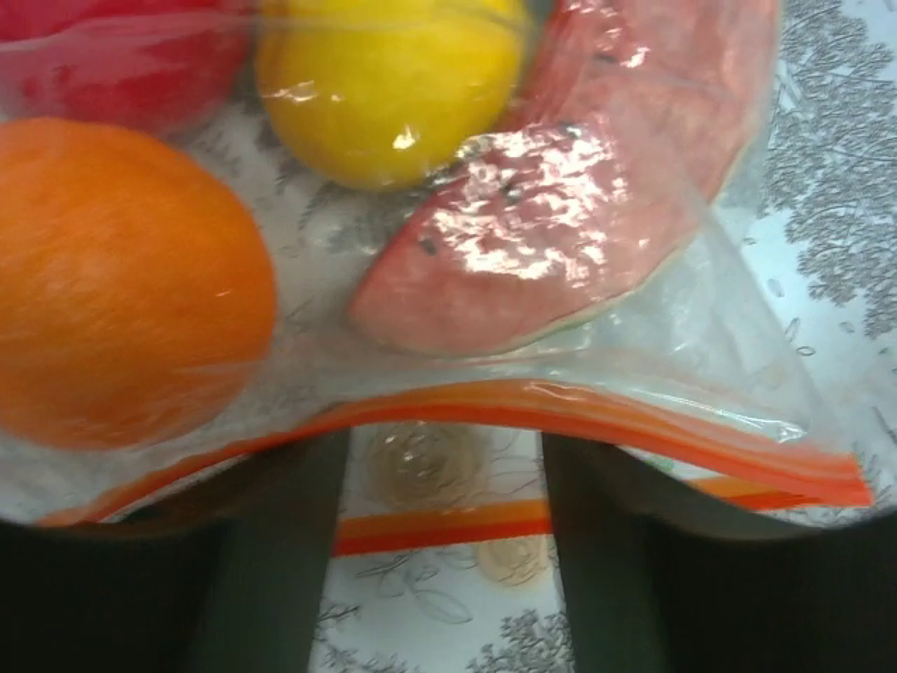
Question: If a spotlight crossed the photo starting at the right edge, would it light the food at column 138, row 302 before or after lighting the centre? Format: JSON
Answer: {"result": "after"}

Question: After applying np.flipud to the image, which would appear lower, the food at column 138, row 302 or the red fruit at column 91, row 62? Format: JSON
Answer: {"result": "the red fruit"}

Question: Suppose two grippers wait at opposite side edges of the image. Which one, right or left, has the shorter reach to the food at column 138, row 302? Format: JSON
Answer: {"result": "left"}

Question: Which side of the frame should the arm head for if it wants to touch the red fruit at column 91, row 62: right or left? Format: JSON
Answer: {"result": "left"}

